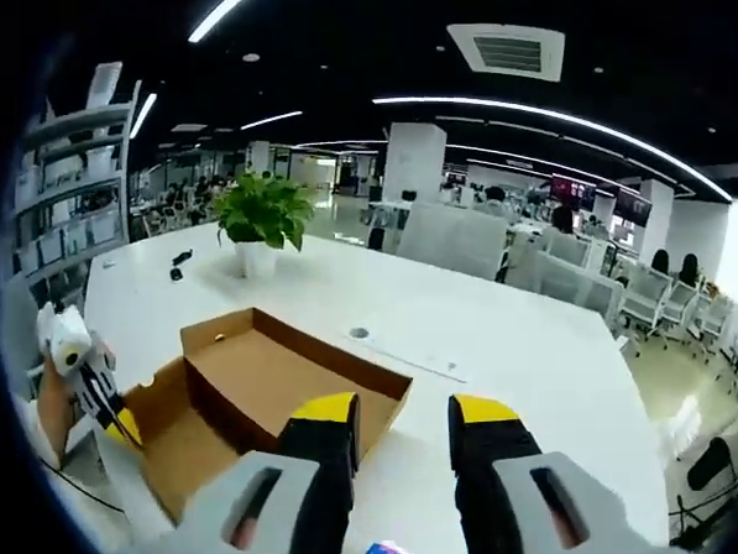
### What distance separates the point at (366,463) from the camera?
I'd say 11.0 inches.

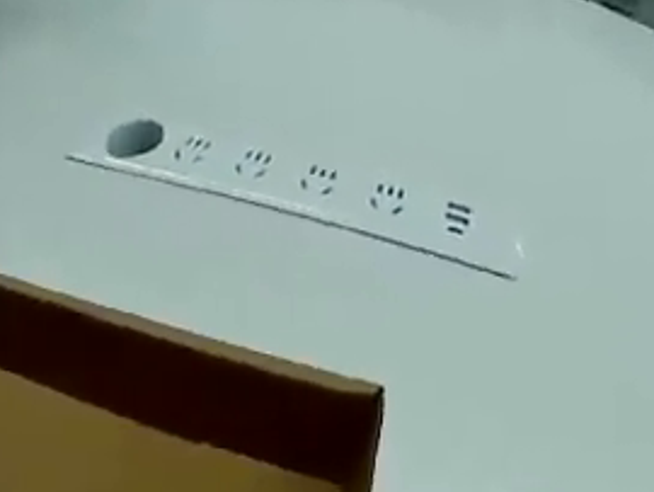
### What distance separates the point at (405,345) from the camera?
I'd say 9.4 inches.

